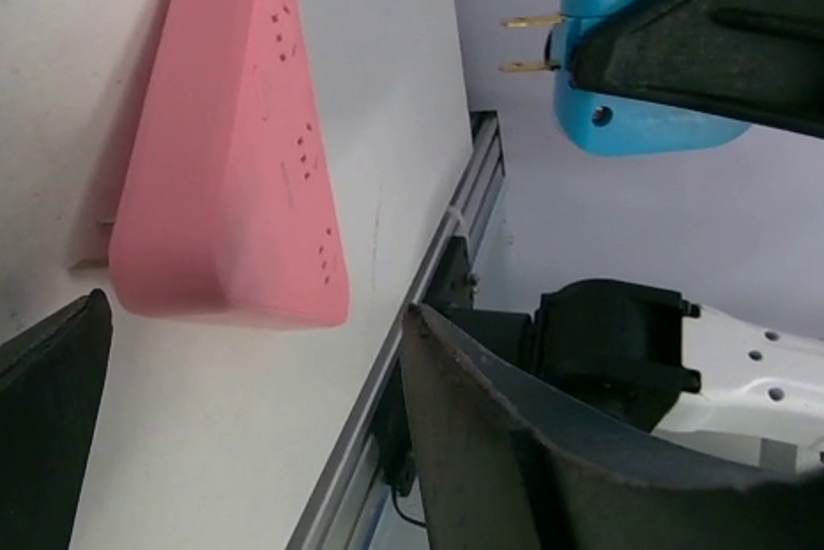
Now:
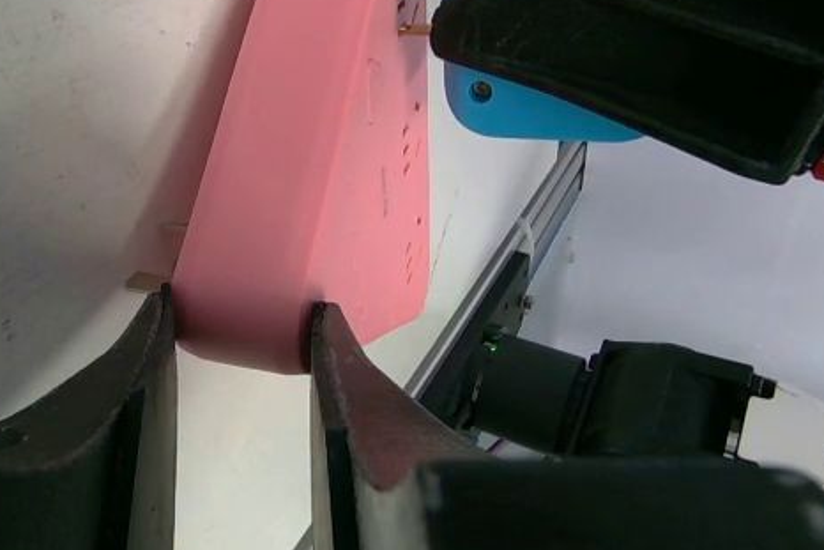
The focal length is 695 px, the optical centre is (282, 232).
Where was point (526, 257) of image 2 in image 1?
[462, 239]
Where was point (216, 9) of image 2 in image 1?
[133, 55]
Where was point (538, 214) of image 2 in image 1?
[466, 202]
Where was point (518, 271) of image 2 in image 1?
[457, 252]
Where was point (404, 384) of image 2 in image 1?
[370, 366]
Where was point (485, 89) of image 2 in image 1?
moved
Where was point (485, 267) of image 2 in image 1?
[425, 254]
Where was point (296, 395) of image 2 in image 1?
[268, 377]
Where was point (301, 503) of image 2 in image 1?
[295, 478]
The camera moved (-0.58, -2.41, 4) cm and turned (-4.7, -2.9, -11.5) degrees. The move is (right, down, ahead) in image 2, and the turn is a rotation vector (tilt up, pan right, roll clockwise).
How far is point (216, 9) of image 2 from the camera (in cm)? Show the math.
In image 1: (133, 55)
Lens distortion: small
With the camera's turn undone = (133, 55) rotated by (4.7, 2.9, 11.5) degrees = (210, -28)
Shift in y = -28 - 9 = -37 px
Pixels from centre = -28 - 232 = -260 px
Depth = (focal length * move down - pixels from centre * move ahead) / shift = (695 * (-2.41) - (-260) * 4) / (-37) = (-1674.95 - (-1040)) / (-37) = -634.95 / (-37) = 17.2 cm
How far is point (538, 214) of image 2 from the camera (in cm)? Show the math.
In image 1: (466, 202)
Lens distortion: small
With the camera's turn undone = (466, 202) rotated by (4.7, 2.9, 11.5) degrees = (513, 186)
Shift in y = 186 - 214 = -28 px
Pixels from centre = 186 - 232 = -46 px
Depth = (focal length * move down - pixels from centre * move ahead) / shift = (695 * (-2.41) - (-46) * 4) / (-28) = (-1674.95 - (-184)) / (-28) = -1490.95 / (-28) = 53.2 cm
